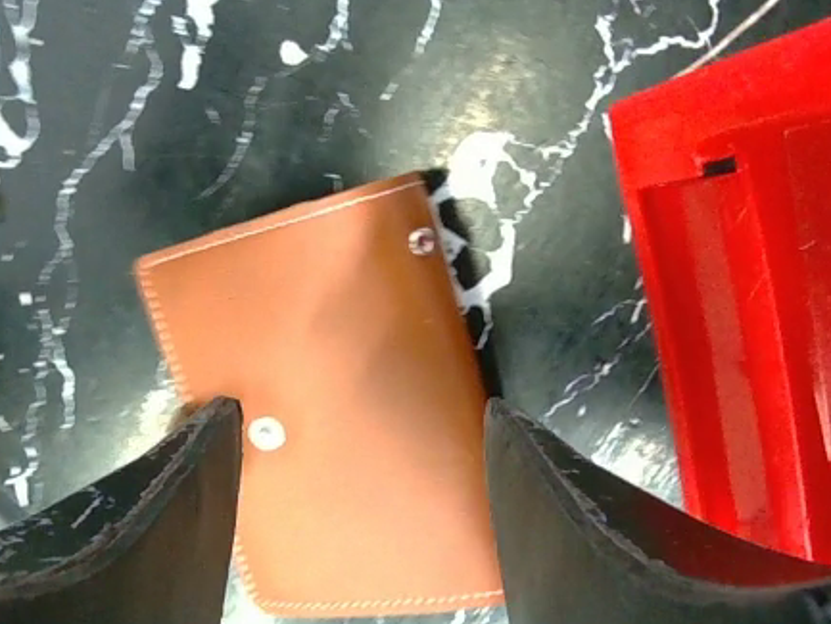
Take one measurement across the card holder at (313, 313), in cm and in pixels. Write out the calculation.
Physical size: about 10.4 cm
Opposite edges: (275, 214), (393, 613)
Size in the image = sqrt((393 - 275)^2 + (613 - 214)^2) = 416 px
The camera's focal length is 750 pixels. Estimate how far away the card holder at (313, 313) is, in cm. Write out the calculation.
Depth = focal length * physical size / size in the image = 750 * 10.4 / 416 = 18.8 cm
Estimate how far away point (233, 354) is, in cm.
19.1
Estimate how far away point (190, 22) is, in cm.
19.8
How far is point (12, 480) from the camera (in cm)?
28.3
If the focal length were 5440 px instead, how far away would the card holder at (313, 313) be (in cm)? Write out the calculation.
Depth = focal length * physical size / size in the image = 5440 * 10.4 / 416 = 136.0 cm
